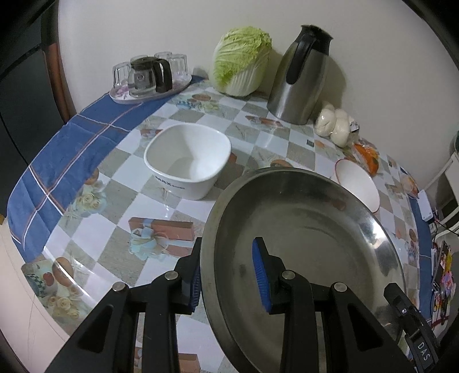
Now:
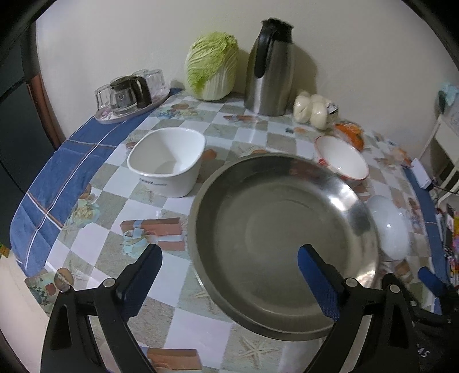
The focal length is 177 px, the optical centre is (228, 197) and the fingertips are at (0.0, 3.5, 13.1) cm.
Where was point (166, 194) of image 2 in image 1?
[180, 194]
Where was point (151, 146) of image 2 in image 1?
[171, 140]
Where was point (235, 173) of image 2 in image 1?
[262, 186]
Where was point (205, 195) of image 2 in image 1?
[228, 205]
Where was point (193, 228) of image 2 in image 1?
[212, 239]
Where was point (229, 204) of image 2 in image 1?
[251, 219]
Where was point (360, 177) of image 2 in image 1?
[374, 206]
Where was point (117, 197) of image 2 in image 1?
[126, 189]
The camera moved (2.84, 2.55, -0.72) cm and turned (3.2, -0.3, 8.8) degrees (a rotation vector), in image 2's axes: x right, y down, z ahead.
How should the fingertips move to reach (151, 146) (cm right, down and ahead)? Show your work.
Match in image 1: (171, 140)
Lens distortion: too large to triangulate
Estimated depth ~ 26.5 cm
Right of the camera ~ -12.8 cm
Down from the camera ~ -8.5 cm
Offset = (right, down, depth) - fingertips = (-12.8, -8.5, 26.5) - (0.0, 3.5, 13.1) = (-12.8, -12.0, 13.4) cm
Between the fingers? no
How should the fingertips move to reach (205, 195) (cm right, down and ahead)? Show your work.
Match in image 1: (228, 205)
Lens distortion: small
With the camera's turn undone = (228, 205) rotated by (-3.2, 0.3, -8.8) degrees = (231, 215)
Shift in x = 231 - 205 = 26 px
Pixels from centre = 231 - 228 = 3 px
Depth = (focal length * move right - pixels from centre * move ahead) / shift = (177 * 2.84 - 3 * (-0.72)) / 26 = (502.68 - (-2.16)) / 26 = 504.84 / 26 = 19.4 cm
Right of the camera = (x - centre x) * depth / focal length = (205 - 228) * 19.4 / 177 = -2.5 cm
Down from the camera = (y - centre y) * depth / focal length = (195 - 197) * 19.4 / 177 = -0.2 cm
Offset = (right, down, depth) - fingertips = (-2.5, -0.2, 19.4) - (0.0, 3.5, 13.1) = (-2.5, -3.7, 6.3) cm
Between the fingers? no
